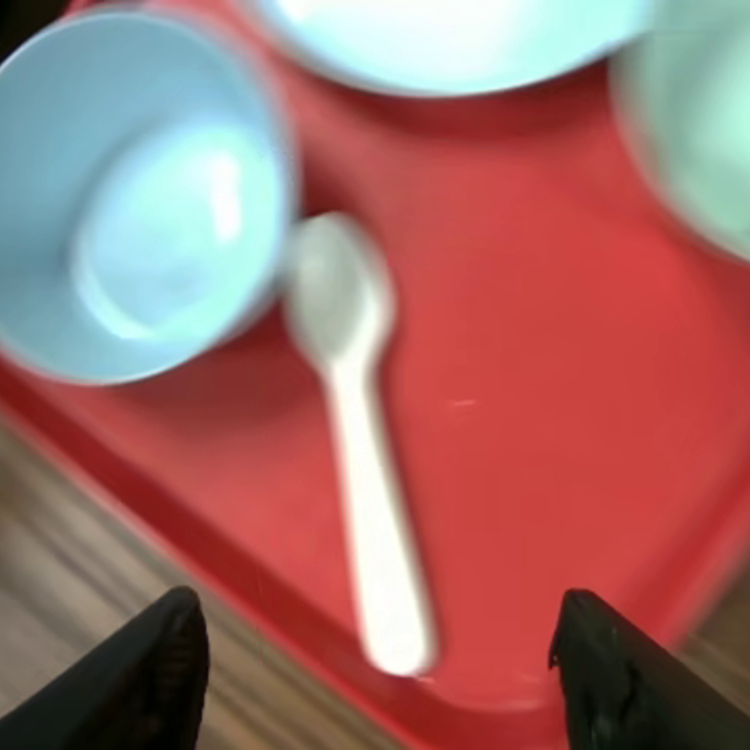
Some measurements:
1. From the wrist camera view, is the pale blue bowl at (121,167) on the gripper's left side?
Yep.
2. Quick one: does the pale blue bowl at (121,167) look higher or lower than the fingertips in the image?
Higher.
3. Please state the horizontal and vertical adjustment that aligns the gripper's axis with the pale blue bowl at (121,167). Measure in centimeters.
10.1 cm to the left and 3.6 cm up.
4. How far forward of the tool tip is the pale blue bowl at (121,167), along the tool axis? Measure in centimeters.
Approximately 19.6 cm.
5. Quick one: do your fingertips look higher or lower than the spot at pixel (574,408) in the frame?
Lower.
